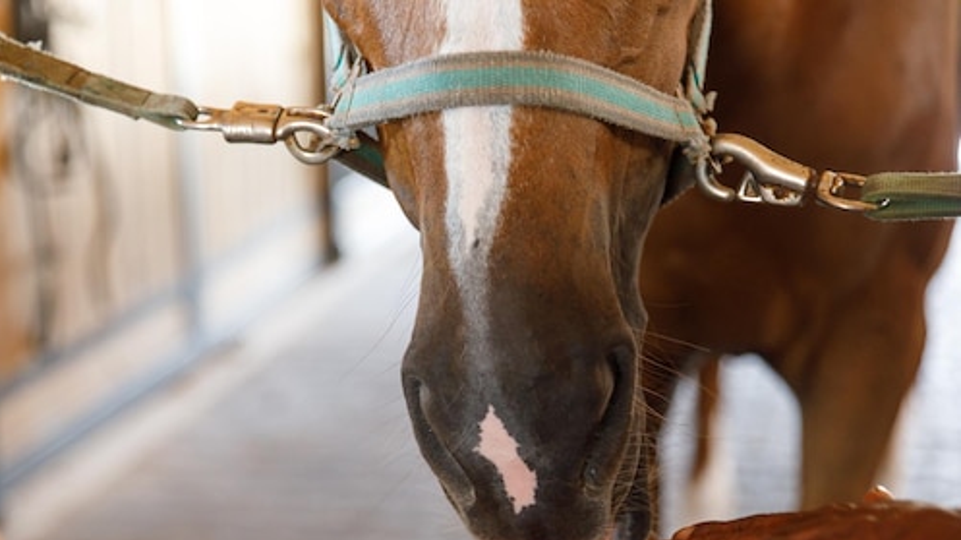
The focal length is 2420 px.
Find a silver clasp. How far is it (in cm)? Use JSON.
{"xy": [774, 177], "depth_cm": 129.7}
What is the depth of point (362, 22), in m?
1.296
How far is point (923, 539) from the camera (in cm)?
120.9
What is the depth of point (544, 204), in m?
1.224
